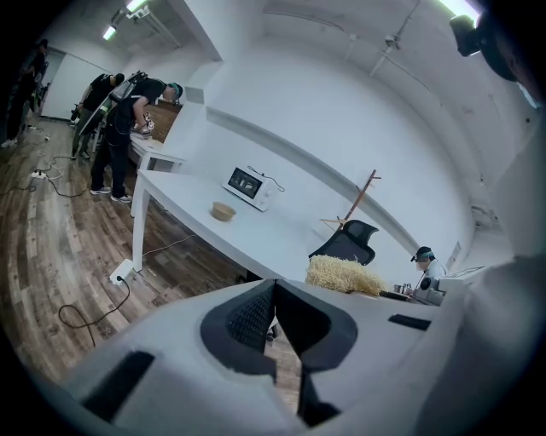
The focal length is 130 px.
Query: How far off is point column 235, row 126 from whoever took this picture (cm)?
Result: I'd estimate 138.2 cm.
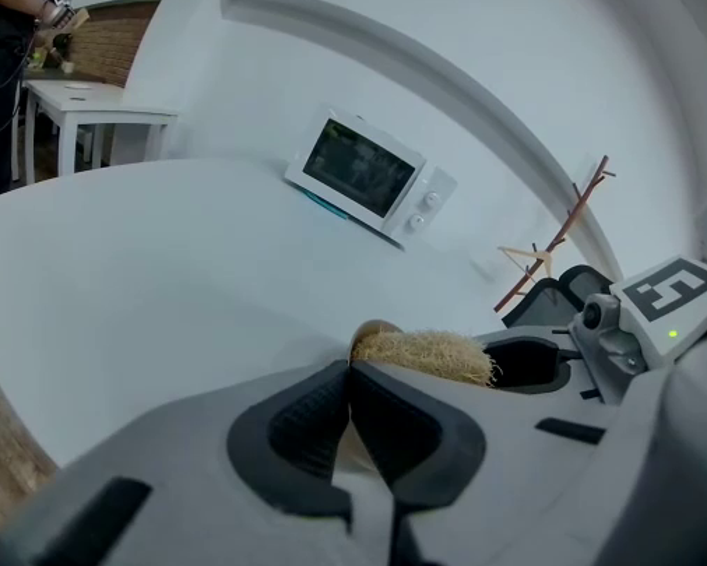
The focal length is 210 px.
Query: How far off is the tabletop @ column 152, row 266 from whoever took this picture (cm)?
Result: I'd estimate 14.8 cm.
